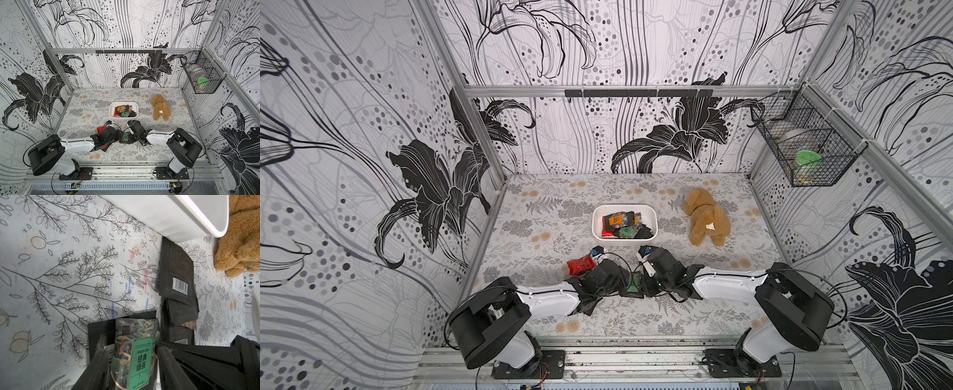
- tool-frame move to the white storage box at pixel column 171, row 210 (cm; count right and down and forward as positive): [4, -10, 7]
- tool-frame move to the tan plush toy at pixel column 259, row 232 (cm; use signs: + is right and down and forward): [27, -7, 21]
